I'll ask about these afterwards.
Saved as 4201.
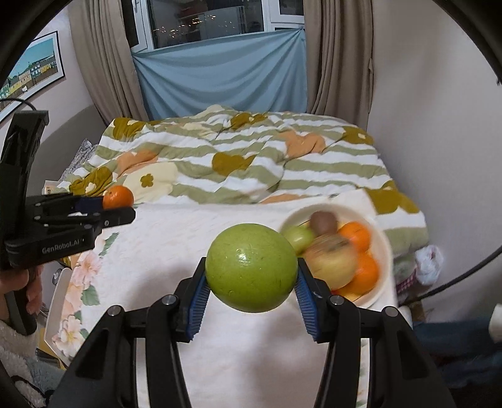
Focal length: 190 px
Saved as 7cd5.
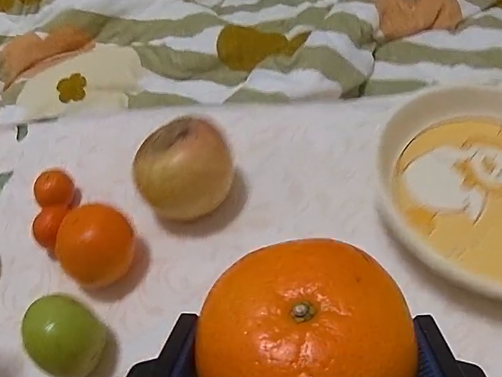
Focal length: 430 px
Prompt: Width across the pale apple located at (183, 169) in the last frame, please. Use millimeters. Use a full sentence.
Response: The real-world width of the pale apple located at (183, 169) in the last frame is close to 66 millimeters.

